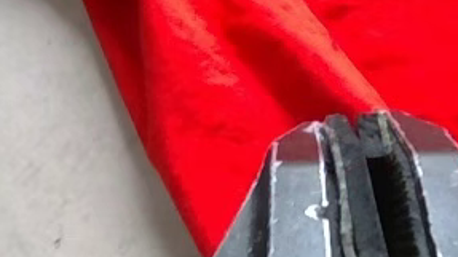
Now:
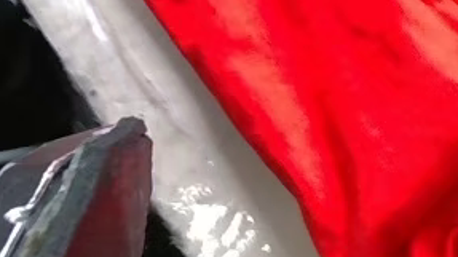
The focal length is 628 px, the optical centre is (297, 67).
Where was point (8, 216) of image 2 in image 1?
on the gripper
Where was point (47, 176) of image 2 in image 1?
on the gripper
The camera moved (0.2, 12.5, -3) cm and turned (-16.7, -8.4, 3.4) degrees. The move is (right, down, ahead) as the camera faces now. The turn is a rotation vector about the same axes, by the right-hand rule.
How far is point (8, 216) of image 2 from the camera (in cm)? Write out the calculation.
In image 1: it moves with the camera, so can't triangulate
Estimated depth ≈ 6.7 cm
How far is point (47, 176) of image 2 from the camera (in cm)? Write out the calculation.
In image 1: it moves with the camera, so can't triangulate
Estimated depth ≈ 7.3 cm
